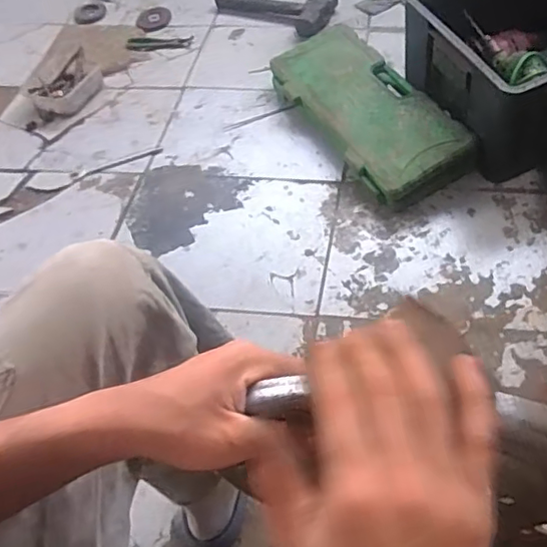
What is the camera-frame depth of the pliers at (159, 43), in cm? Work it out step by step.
Opposite edges: (126, 43), (192, 43)
Actual size parallel to the image plane ~ 17.1 cm
Size in pixels = 192 - 126 = 66 px
Focal length ~ 590 px
Depth = focal length * actual size / size in pixels = 590 * 17.1 / 66 = 152.9 cm
